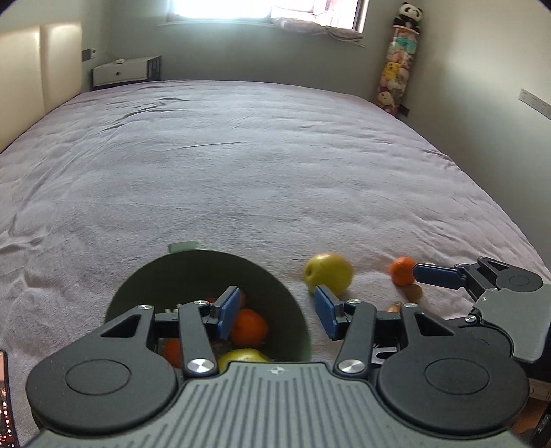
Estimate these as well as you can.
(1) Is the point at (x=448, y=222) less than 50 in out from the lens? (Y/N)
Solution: Y
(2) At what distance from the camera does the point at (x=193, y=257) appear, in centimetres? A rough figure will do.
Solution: about 27 cm
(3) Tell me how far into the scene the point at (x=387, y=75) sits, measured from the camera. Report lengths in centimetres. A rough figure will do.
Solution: about 196 cm
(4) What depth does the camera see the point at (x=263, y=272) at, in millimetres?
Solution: about 270 mm
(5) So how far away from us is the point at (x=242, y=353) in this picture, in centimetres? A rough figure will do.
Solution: about 22 cm
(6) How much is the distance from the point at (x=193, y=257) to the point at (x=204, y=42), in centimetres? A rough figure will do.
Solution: about 214 cm
